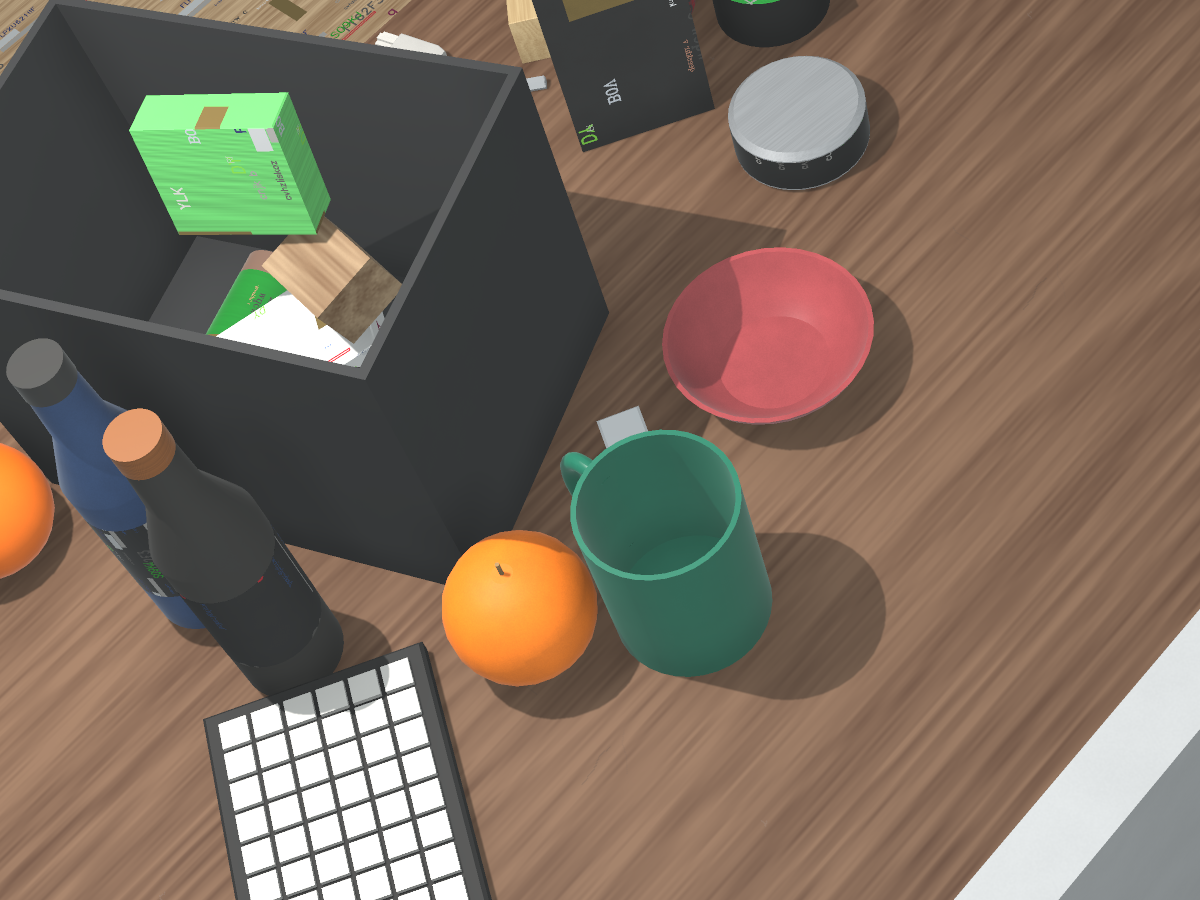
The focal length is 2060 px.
The box at 231,164 has a depth from the camera of 109 cm.
distance from the can at 799,122 to the box at 231,164 is roughly 36 cm
From the viewpoint of this photo, pixel 281,487 is 114 cm away.
Judging by eye, the mug at 665,529 is 114 cm from the camera.
Pixel 136,267 is at a depth of 130 cm.
Seen from the camera, the can at 799,122 lies at a depth of 125 cm.
Pixel 47,262 and the bowl at 768,335 sit about 43 cm from each other.
